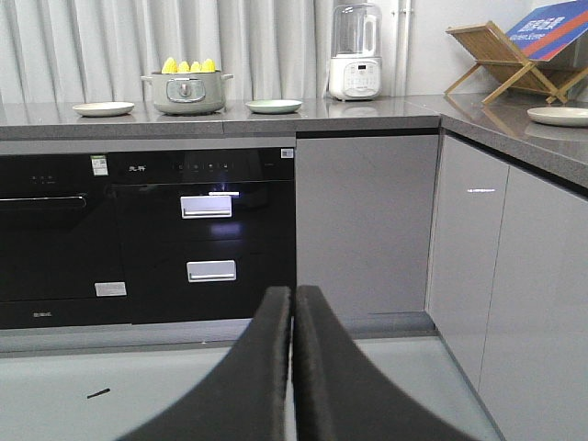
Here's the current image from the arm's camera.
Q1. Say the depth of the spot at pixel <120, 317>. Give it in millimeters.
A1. 1602 mm

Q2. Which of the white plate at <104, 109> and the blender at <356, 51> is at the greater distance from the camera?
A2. the blender

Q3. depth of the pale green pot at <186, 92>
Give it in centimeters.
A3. 145.9 cm

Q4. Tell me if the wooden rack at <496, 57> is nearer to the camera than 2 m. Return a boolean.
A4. true

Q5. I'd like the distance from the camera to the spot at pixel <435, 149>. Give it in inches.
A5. 56.8 in

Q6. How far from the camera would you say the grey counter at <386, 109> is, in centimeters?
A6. 156.9 cm

